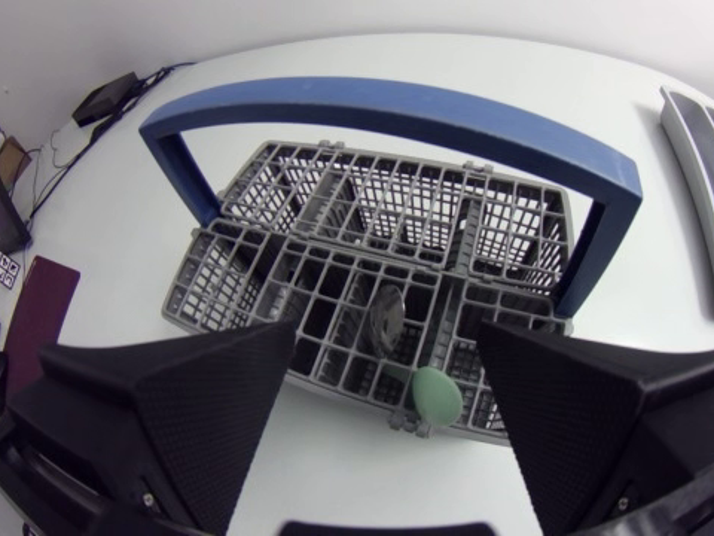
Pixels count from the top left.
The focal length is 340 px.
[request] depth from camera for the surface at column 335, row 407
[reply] About 25.4 cm.
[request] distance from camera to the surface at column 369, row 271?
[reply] About 16.7 cm.
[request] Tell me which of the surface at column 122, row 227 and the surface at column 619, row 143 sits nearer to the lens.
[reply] The surface at column 619, row 143.
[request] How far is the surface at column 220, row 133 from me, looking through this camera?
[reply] About 46.2 cm.
